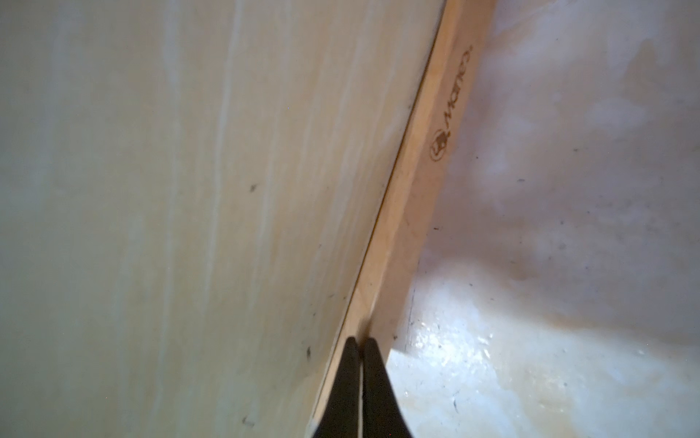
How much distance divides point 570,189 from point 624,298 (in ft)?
0.152

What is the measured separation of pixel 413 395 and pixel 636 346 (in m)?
0.106

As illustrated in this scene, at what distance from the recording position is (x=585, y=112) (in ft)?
0.343

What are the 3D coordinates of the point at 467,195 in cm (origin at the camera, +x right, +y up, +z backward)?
(6.0, 1.0, -12.8)

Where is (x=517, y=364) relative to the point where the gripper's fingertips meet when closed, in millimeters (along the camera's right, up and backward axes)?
(80, -18, -25)

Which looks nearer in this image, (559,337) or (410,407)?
(559,337)

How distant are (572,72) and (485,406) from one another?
0.507 ft

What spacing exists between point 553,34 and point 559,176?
0.059 meters

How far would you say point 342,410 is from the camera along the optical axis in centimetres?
6.3

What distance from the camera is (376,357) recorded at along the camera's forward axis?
8.2cm

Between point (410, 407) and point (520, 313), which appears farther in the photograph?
point (410, 407)

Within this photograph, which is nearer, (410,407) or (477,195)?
(477,195)

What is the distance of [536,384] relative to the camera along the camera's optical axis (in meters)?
0.117

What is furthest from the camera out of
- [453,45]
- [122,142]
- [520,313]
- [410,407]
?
[410,407]

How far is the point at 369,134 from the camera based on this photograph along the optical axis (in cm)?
8.7

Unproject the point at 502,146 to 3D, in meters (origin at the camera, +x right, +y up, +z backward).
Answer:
(0.073, 0.031, -0.119)

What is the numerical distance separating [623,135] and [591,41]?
0.039 metres

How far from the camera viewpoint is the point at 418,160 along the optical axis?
0.095m

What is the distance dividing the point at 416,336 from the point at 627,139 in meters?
0.129

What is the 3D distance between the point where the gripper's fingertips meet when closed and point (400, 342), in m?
0.066

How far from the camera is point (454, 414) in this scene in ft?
0.448

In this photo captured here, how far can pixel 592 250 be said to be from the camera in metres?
0.106

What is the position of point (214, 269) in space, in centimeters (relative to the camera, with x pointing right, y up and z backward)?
(-3.6, -1.3, -6.3)

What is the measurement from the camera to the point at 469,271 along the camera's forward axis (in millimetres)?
129

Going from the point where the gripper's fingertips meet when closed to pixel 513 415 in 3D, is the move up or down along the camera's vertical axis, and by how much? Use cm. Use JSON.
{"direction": "down", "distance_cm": 4.3}

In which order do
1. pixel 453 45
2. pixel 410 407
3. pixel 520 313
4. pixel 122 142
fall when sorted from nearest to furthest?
pixel 122 142
pixel 453 45
pixel 520 313
pixel 410 407

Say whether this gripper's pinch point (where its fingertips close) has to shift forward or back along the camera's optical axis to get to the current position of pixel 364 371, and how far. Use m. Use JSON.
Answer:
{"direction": "back", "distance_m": 0.017}
